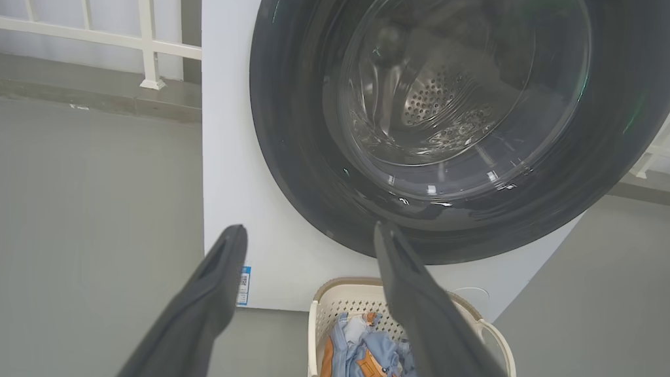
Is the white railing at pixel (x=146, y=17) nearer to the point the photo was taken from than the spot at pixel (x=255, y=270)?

no

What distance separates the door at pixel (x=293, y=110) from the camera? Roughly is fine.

342 millimetres

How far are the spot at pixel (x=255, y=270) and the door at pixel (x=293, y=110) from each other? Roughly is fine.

285 millimetres

